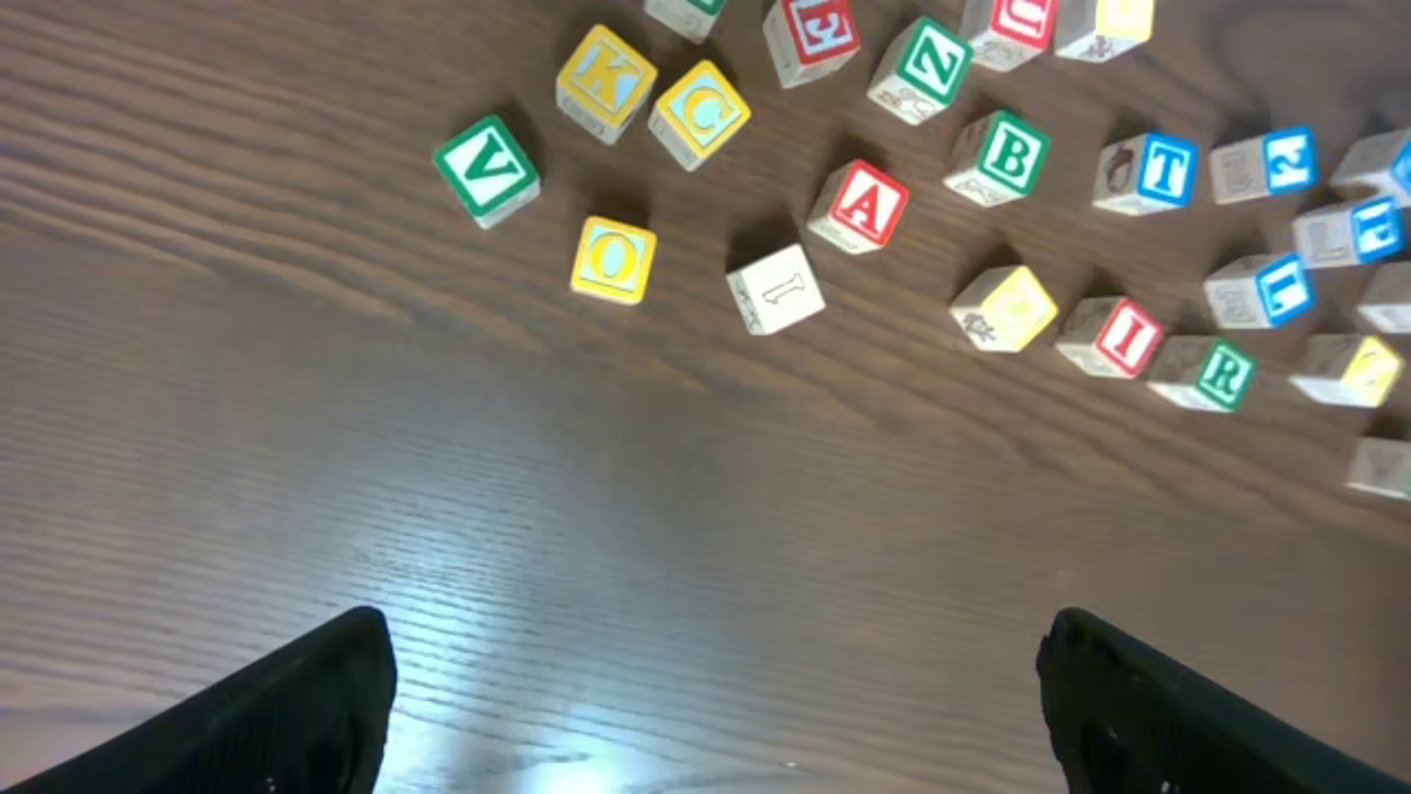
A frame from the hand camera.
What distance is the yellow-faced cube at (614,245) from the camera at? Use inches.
~11.4 in.
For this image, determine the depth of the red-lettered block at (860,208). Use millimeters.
~311 mm.
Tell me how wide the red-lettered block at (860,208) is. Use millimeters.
~36 mm.
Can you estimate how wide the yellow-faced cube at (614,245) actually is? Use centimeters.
~2.9 cm.
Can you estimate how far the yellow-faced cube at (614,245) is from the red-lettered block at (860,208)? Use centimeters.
~10.8 cm.
